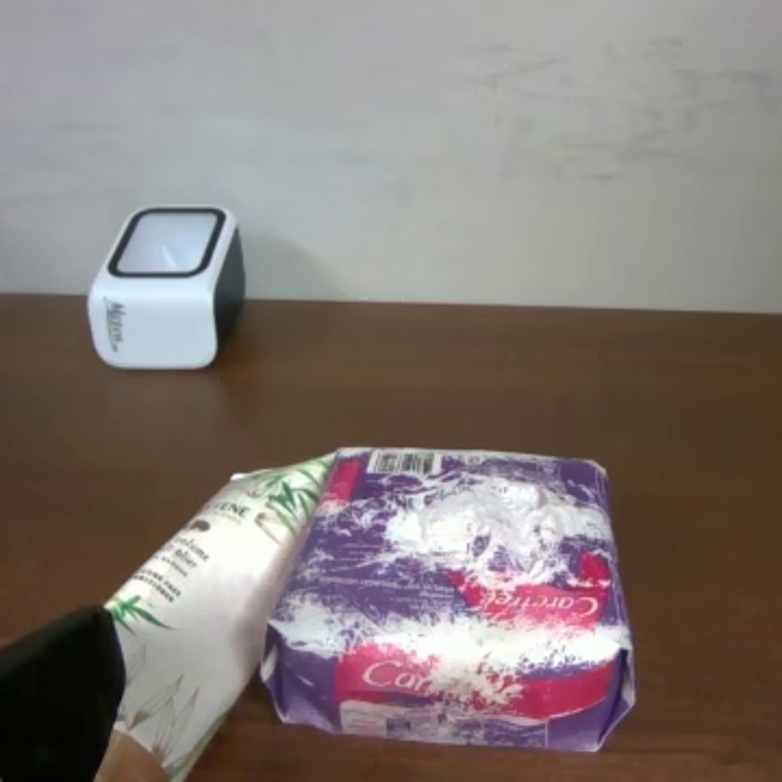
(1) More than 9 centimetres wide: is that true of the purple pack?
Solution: yes
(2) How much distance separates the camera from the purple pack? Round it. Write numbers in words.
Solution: twenty-four centimetres
